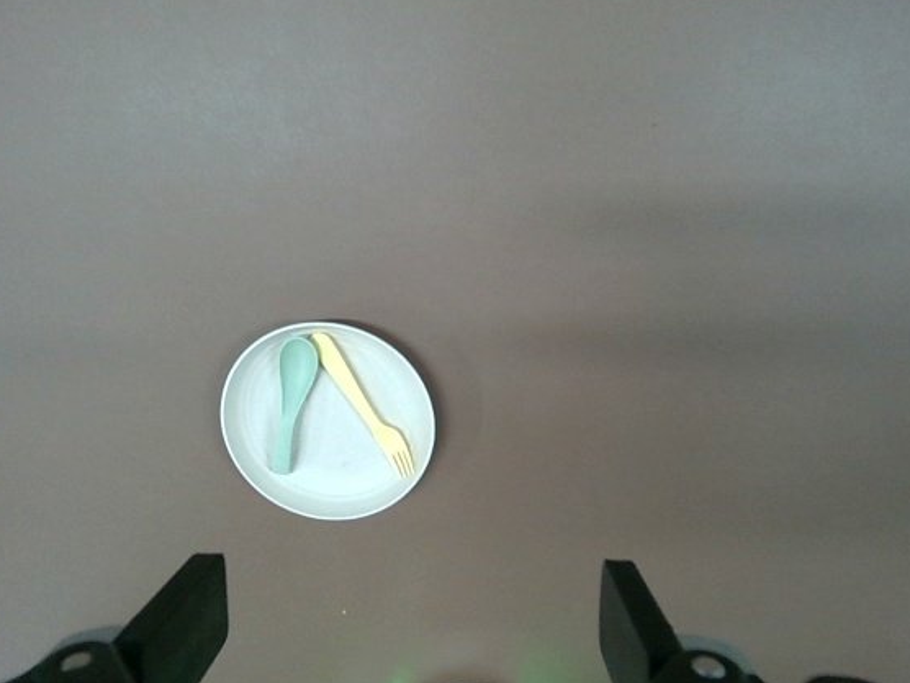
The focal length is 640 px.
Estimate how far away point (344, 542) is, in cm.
65.0
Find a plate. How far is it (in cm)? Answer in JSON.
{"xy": [342, 479], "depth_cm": 62.4}
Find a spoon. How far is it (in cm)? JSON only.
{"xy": [298, 357], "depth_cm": 56.8}
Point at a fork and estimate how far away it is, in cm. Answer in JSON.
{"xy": [390, 439], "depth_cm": 60.2}
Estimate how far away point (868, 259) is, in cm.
54.4
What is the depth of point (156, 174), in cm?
54.2
